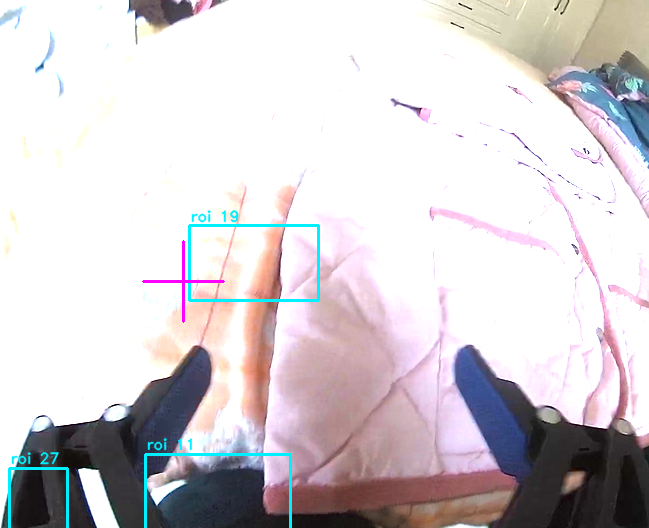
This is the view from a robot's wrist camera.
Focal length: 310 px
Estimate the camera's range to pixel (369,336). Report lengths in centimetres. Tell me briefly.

I'd say 14.5 centimeters.

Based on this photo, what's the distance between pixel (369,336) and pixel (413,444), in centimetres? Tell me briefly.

~6.1 centimeters

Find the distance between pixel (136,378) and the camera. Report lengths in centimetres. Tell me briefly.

13.0 centimeters.

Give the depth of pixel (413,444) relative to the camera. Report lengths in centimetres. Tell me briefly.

Roughly 12.9 centimeters from the viewpoint.

